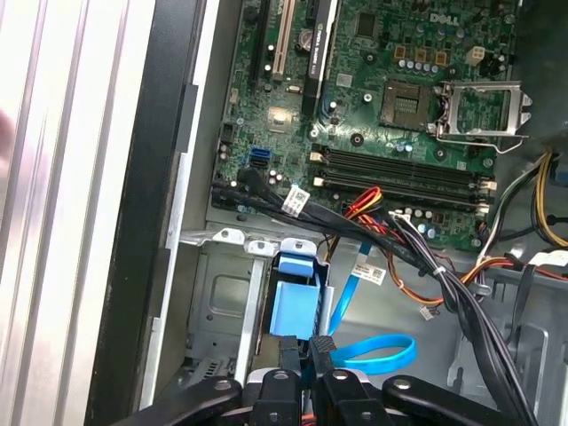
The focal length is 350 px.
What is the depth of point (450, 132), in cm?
30.4
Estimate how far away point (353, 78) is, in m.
0.32
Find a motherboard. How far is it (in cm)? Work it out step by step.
Position in the image: (338, 106)
Edge pixels: (232, 79), (507, 129)
Size in the image = sqrt((507 - 232)^2 + (129 - 79)^2) = 280 px
Actual size: about 24.1 cm
Depth = focal length * actual size / size in the image = 350 * 24.1 / 280 = 30.1 cm
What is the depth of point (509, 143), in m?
0.29
